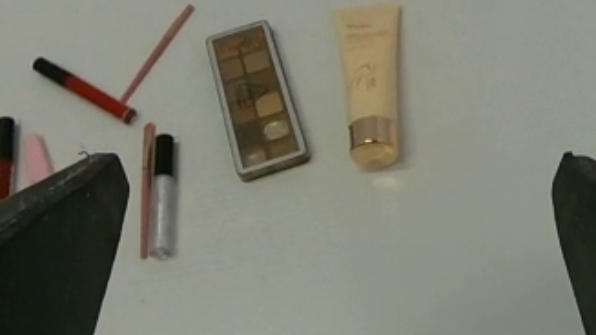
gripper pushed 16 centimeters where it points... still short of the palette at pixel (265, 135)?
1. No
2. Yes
2

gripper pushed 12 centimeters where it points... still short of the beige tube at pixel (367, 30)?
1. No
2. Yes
2

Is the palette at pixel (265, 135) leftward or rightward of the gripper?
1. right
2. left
2

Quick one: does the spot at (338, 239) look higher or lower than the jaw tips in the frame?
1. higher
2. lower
2

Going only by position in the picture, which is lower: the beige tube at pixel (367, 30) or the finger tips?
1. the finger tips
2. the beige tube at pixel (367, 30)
1

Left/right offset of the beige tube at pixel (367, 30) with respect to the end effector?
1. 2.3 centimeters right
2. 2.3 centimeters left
1

